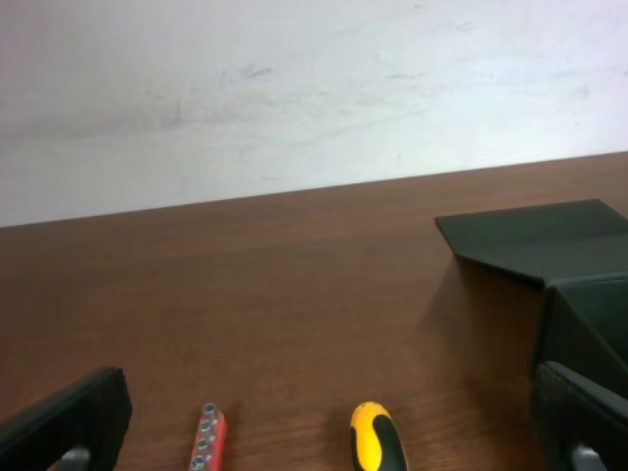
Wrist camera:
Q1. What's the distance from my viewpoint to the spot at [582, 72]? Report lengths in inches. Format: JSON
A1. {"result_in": 23}

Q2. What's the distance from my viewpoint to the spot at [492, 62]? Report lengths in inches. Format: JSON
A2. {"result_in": 22}

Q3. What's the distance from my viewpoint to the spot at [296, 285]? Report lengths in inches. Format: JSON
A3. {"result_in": 17}

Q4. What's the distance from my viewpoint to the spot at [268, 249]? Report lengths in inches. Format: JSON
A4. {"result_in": 20}

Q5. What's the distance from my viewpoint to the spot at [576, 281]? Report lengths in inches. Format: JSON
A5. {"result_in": 10}

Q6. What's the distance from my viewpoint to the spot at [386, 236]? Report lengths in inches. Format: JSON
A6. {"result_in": 20}

